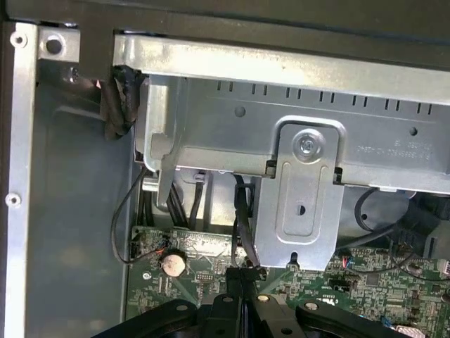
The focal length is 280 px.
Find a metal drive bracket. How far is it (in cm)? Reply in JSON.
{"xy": [300, 201], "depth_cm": 16.1}
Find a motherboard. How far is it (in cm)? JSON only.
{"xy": [392, 298], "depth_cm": 25.7}
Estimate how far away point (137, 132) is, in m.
0.156
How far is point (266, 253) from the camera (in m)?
0.164
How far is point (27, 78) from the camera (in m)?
0.086
